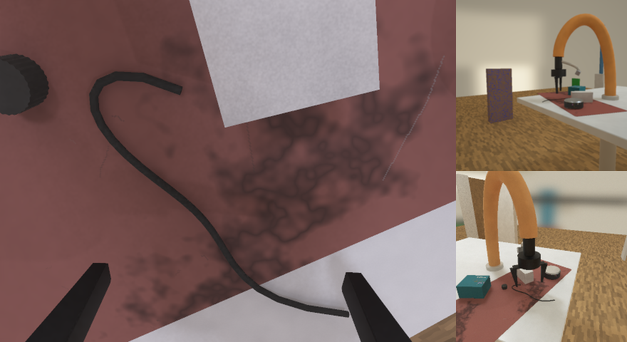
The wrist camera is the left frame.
- i need the depth for the cap located at (21, 84)
- around 12.1 centimeters
- What's the z-distance of the spot at (41, 18) from the camera?
- around 12.3 centimeters
- Could you estimate how far the spot at (265, 190) is from the camera?
- around 15.6 centimeters
